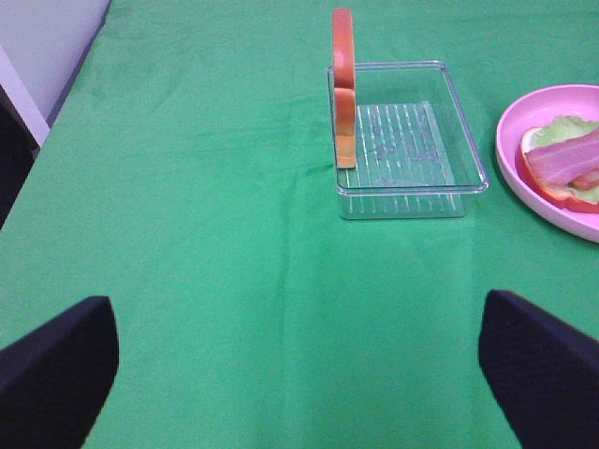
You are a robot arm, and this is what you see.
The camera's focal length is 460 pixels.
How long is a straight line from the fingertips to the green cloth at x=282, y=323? 10.7 inches
